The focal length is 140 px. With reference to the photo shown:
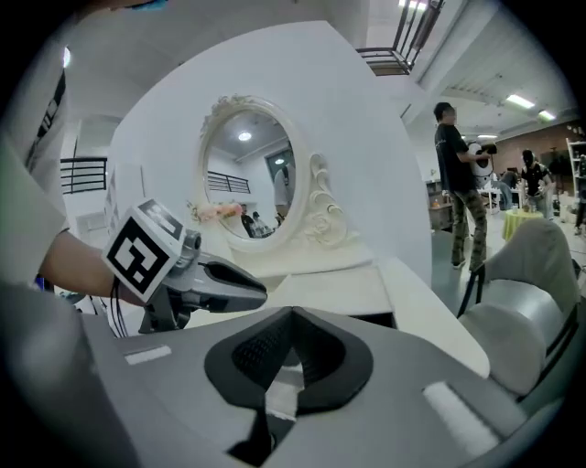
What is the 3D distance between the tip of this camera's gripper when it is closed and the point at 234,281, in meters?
0.116

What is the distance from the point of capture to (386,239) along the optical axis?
1.417 ft

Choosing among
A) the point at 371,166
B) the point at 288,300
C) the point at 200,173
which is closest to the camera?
the point at 288,300

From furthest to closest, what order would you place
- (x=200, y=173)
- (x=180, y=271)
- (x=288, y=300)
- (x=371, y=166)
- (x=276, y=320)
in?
(x=200, y=173) → (x=371, y=166) → (x=288, y=300) → (x=180, y=271) → (x=276, y=320)

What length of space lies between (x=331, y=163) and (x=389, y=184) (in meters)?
0.210

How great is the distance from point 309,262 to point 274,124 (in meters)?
0.531

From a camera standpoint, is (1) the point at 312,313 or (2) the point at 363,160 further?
(2) the point at 363,160

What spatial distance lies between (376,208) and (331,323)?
45.6cm

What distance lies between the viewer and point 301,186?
447 millimetres

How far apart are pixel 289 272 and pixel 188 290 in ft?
1.024

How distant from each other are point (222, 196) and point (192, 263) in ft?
1.927

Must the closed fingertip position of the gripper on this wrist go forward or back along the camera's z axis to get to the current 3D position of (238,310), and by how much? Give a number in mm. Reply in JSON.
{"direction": "forward", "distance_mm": 38}

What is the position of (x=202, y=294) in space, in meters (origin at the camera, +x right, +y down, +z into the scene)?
(-0.088, 0.057, 0.115)

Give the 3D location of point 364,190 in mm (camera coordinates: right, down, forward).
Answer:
(239, -155, 419)

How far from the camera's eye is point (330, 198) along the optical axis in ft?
1.424

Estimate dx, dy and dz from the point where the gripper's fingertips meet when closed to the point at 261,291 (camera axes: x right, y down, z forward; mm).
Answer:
(-36, 21, 72)

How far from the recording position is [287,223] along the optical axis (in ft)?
1.610

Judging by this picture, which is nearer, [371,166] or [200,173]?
[371,166]

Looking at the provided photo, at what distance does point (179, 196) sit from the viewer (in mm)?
624

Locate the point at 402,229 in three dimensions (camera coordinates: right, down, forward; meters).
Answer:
(0.384, -0.024, 0.413)

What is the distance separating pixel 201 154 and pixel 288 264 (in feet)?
2.110

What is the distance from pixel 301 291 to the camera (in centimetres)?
29.9

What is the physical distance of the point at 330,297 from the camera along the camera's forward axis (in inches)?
9.80

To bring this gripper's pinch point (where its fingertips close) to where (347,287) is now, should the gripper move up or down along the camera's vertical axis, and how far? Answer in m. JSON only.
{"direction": "down", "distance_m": 0.050}

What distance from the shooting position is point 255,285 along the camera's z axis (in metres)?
0.188

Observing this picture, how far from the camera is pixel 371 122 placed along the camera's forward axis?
0.364 m

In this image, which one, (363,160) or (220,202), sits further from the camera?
(220,202)
